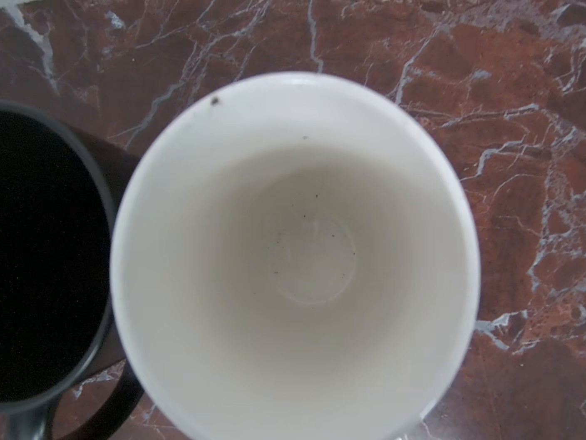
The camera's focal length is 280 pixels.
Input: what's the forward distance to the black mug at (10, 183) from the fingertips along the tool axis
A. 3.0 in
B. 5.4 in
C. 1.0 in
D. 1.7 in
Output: D.
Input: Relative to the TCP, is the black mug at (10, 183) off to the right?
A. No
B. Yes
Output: A.
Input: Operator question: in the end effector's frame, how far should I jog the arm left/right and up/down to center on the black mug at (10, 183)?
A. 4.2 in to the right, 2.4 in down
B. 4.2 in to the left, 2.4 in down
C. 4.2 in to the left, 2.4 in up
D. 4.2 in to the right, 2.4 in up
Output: C.
